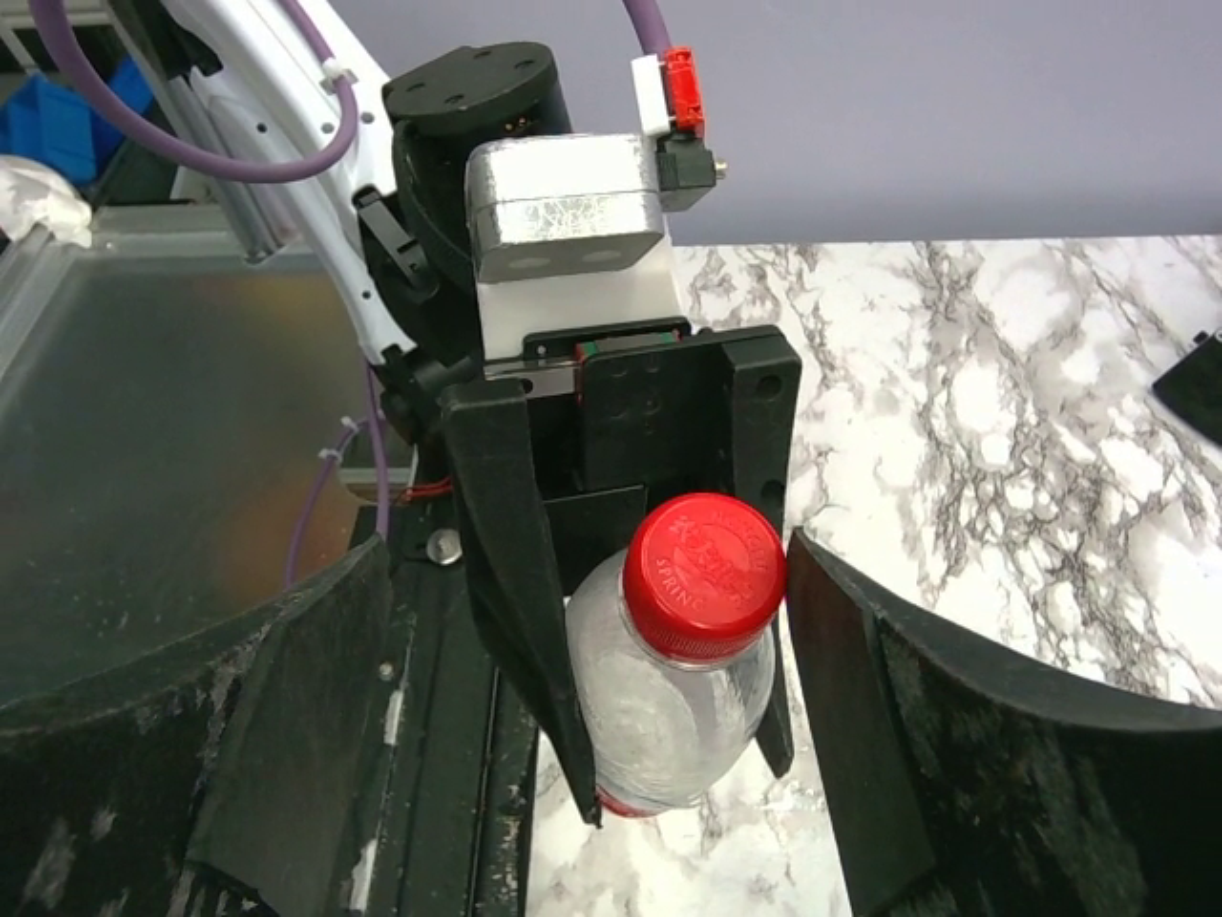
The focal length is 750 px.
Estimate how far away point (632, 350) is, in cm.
20.8
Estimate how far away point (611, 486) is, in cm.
23.4
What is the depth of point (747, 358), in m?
0.206
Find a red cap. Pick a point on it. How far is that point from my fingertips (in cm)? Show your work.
Where the fingertips would meet: at (585, 561), depth ≈ 14.9 cm
Red cap: at (707, 574), depth ≈ 14.2 cm
Forward = object depth - fingertip depth = 14.2 - 14.9 = -0.7 cm
Right of the fingertips ≈ 2.3 cm
Down from the fingertips ≈ 0.1 cm
Total distance = √(forward² + right² + down²) = √((-0.7)² + 2.3² + 0.1²) = 2.4 cm
